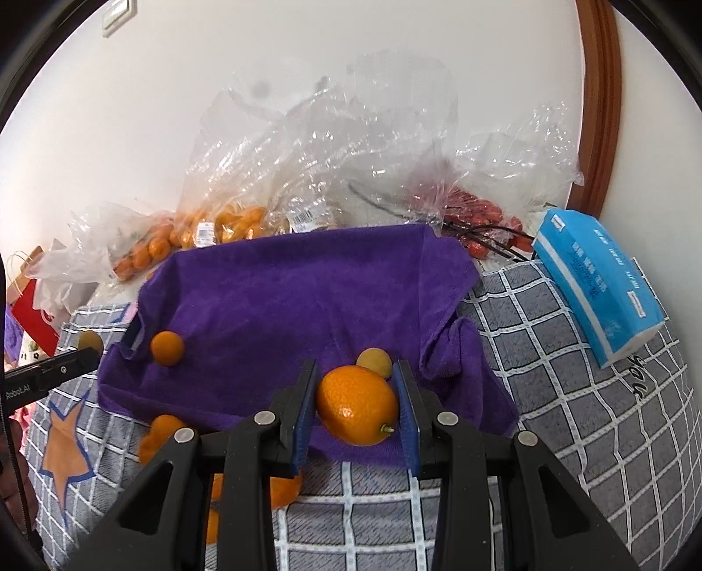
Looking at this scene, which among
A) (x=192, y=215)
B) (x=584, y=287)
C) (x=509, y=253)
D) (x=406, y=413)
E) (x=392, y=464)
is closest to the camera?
(x=406, y=413)

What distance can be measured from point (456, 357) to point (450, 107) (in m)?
0.204

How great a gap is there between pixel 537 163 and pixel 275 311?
0.371 m

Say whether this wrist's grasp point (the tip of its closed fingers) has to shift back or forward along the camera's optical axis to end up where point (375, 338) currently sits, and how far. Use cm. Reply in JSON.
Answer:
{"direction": "forward", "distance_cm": 8.9}

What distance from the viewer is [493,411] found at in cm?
15.3

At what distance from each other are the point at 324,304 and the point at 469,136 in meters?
0.325

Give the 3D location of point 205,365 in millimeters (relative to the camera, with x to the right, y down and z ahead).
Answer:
(-138, 60, 214)

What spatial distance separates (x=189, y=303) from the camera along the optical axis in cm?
27.6

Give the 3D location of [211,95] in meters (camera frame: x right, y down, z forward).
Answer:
(-0.218, -0.306, 0.275)

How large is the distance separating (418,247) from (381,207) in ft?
0.228

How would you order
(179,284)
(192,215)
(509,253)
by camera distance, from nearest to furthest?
1. (509,253)
2. (179,284)
3. (192,215)

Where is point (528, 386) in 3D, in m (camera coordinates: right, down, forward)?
(0.133, 0.068, 0.171)

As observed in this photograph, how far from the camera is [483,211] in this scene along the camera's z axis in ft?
0.949

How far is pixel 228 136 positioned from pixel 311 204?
0.158 metres

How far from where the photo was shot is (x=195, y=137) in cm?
31.9

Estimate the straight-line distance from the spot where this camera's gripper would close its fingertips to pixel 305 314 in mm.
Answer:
127

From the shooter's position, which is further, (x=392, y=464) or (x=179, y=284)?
(x=179, y=284)

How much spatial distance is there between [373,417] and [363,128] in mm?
245

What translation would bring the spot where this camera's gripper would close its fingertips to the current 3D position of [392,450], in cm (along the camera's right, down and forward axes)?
(2.0, 5.1, 0.9)

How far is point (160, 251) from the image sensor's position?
1.175 ft

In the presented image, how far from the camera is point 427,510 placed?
4.77 inches

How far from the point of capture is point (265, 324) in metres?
0.241

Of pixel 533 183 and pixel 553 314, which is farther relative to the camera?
pixel 533 183

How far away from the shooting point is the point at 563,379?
15.8cm

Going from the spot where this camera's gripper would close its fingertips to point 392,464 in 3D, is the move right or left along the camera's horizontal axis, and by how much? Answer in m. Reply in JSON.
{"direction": "right", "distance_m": 0.021}

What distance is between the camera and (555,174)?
10.46 inches

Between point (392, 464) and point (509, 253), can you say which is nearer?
point (392, 464)
